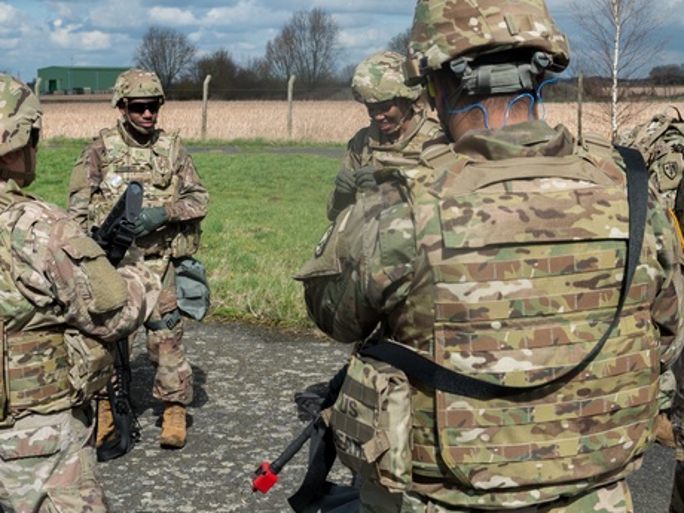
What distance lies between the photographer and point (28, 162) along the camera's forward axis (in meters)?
3.45

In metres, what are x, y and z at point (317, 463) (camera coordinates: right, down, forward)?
(-0.07, 0.54, 2.78)

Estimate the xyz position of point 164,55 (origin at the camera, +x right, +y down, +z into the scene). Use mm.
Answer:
(-9590, -10836, 55811)

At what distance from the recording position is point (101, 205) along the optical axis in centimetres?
662

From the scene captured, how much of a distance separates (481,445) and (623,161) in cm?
80

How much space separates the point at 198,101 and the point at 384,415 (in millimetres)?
31766

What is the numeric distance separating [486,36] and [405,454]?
3.29ft

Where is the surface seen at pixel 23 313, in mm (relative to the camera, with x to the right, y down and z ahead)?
(-998, 176, 3259)

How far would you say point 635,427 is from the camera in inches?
102

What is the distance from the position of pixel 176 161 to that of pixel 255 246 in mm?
6415

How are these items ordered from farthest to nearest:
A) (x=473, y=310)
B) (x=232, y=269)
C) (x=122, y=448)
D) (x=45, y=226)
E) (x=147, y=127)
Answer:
(x=232, y=269) > (x=147, y=127) > (x=122, y=448) > (x=45, y=226) > (x=473, y=310)

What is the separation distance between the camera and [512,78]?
8.22 feet

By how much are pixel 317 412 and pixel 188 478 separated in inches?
125

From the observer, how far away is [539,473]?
246cm

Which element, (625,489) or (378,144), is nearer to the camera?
(625,489)

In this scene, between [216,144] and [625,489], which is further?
[216,144]

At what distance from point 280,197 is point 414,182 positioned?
1613cm

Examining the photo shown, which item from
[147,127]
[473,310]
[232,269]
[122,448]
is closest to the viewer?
[473,310]

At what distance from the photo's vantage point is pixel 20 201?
329 cm

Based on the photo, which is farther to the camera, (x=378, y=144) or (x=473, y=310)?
(x=378, y=144)

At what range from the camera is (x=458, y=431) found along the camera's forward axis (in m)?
2.44

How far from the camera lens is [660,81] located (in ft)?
61.2

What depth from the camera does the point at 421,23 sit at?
260 centimetres
